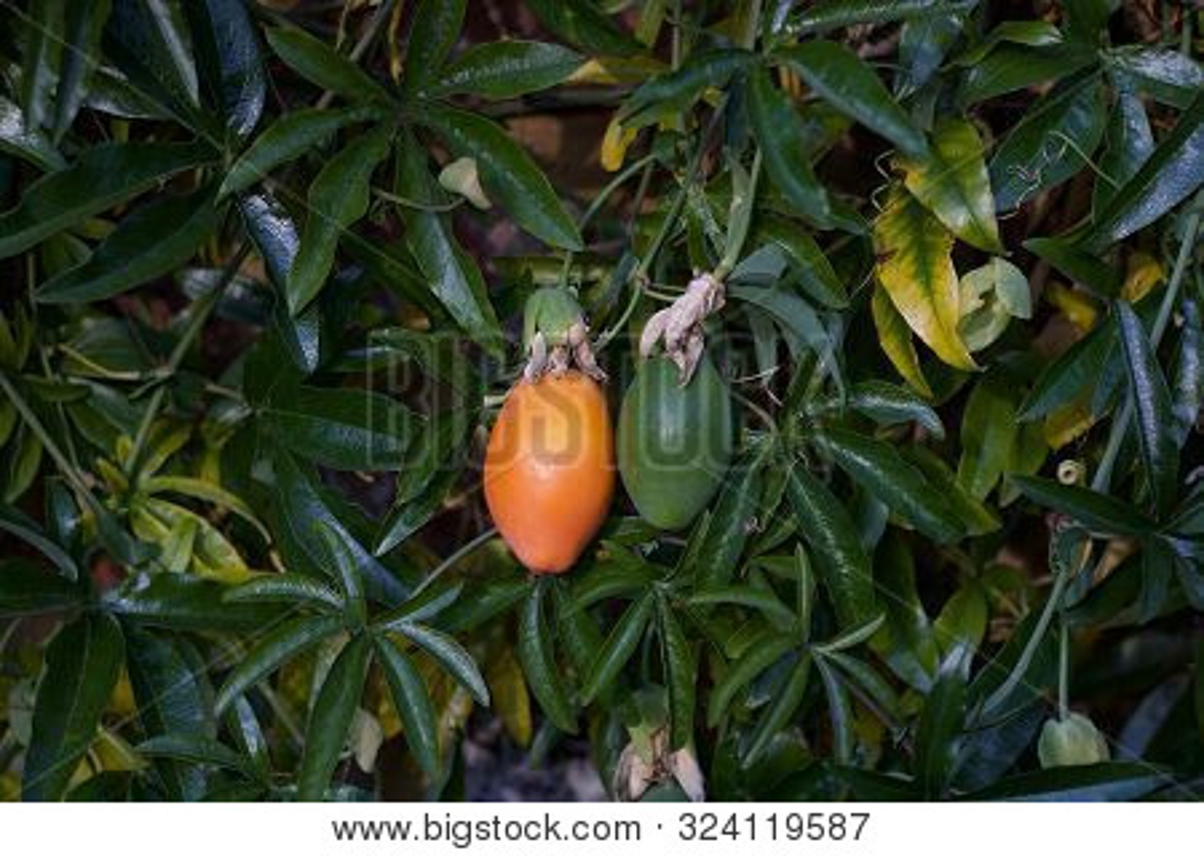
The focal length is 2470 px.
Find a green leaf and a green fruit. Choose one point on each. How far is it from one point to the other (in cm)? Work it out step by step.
Green leaf: pixel (1149, 410), depth ≈ 72.8 cm
Green fruit: pixel (675, 442), depth ≈ 72.0 cm
Difference in the image plane ≈ 14.1 cm
Depth difference = 72.8 - 72.0 = 0.8 cm
Distance = √(difference in the image plane² + depth difference²) = √(14.1² + 0.8²) = 14.1 cm
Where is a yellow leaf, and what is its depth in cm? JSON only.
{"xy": [921, 274], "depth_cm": 74.3}
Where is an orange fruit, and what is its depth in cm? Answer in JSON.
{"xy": [549, 469], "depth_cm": 71.7}
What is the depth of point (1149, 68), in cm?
73.8
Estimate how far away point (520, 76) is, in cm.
74.0
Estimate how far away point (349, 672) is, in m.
0.749
